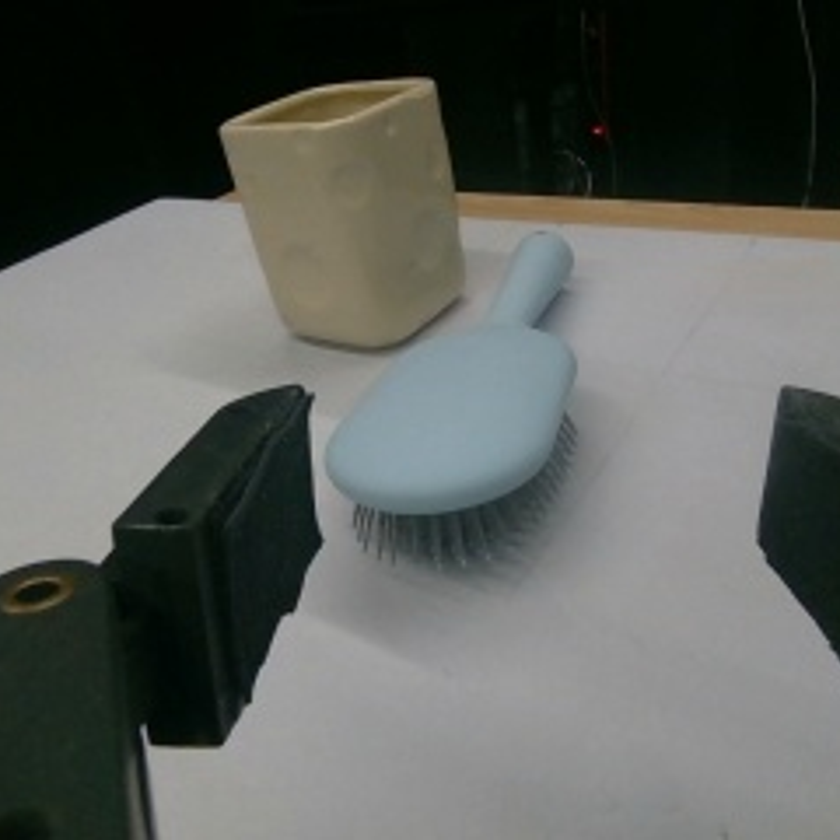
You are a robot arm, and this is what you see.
**Question:** Estimate how far from the lens the brush at pixel (456, 439) is. Answer in m. Roughly is fine. Reply in plain English.
**Answer:** From the lens, the brush at pixel (456, 439) is about 0.22 meters away.

**Question:** Does the cup measure wider than 0.05 meters across? Reply YES or NO.
**Answer:** YES

**Question:** Nearer to camera: the handle, or the cup? Reply in plain English.
**Answer:** Looking at the handle and the cup, what sits nearer the lens is the cup.

